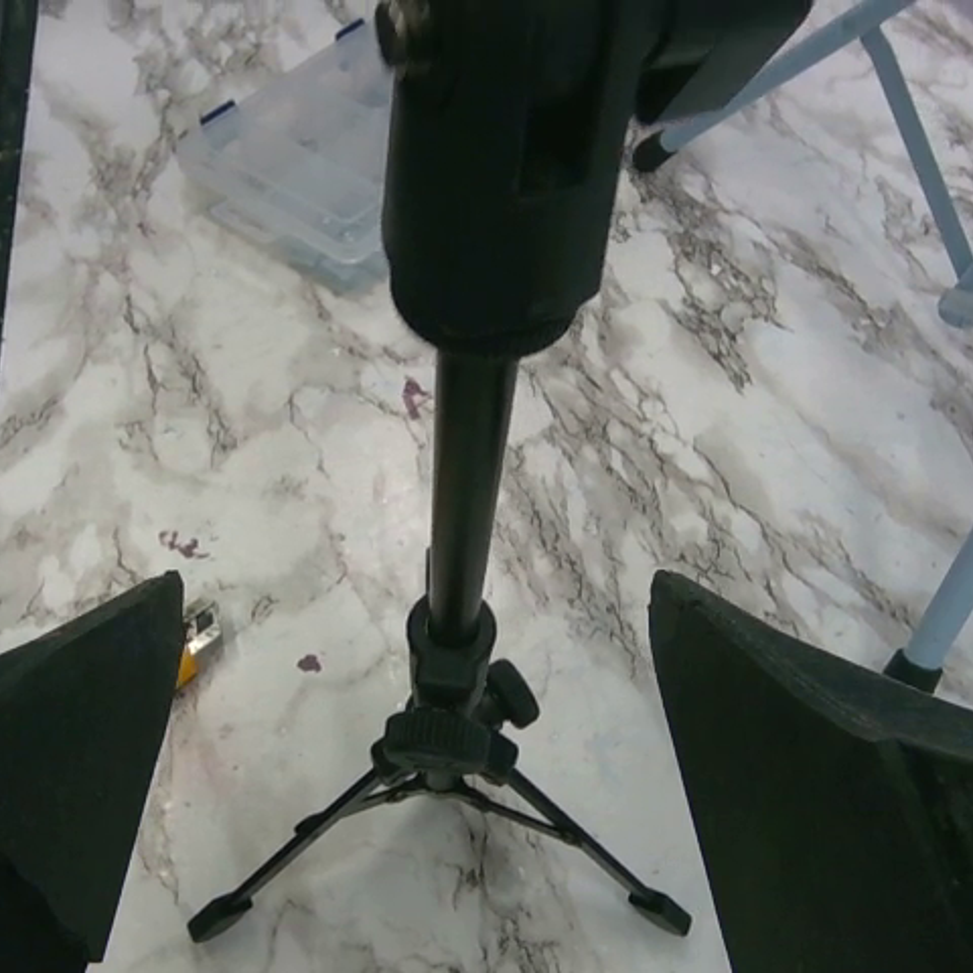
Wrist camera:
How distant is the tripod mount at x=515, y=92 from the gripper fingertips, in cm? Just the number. 10.3
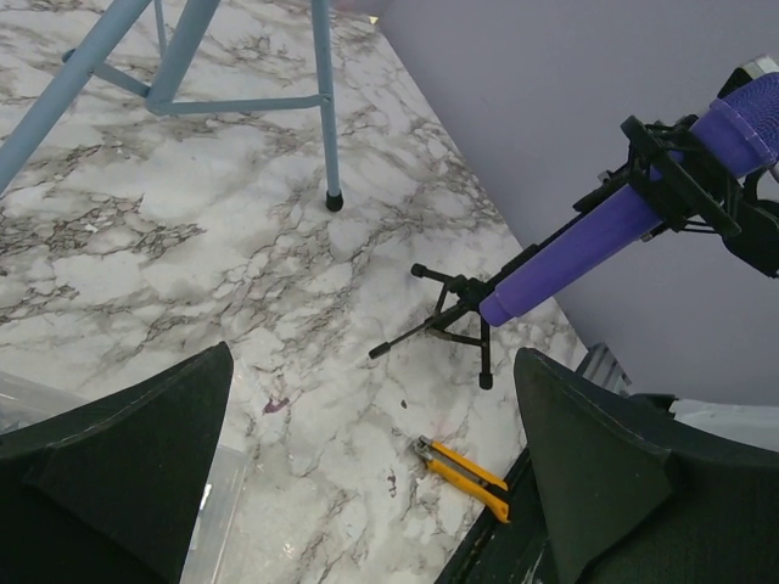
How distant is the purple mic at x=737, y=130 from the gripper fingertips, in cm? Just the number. 25.4
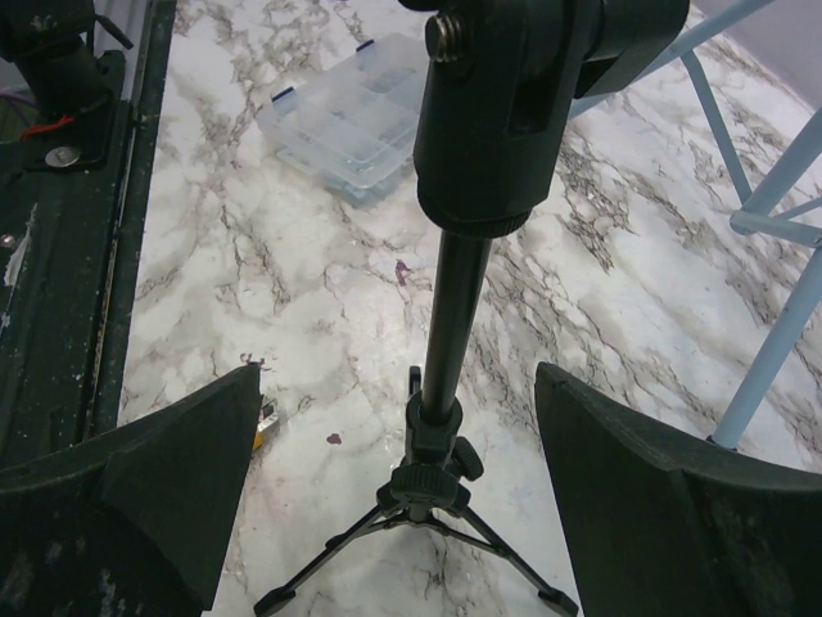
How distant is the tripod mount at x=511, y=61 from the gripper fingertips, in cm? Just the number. 9.3
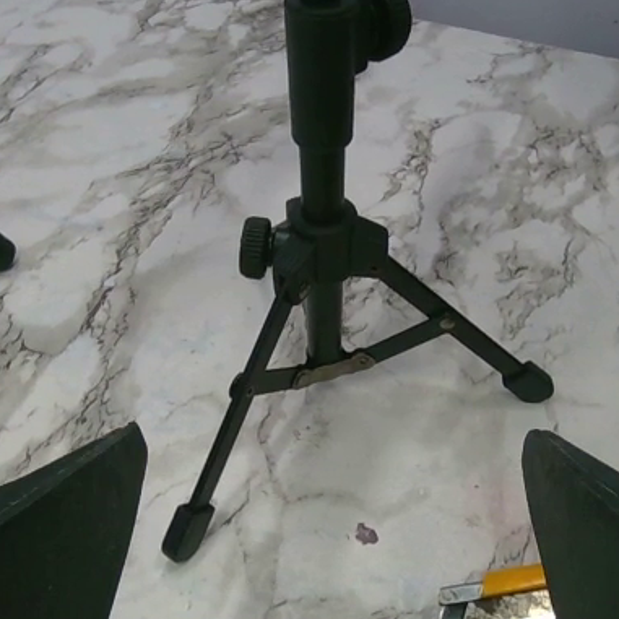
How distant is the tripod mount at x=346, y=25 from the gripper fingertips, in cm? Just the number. 10.7
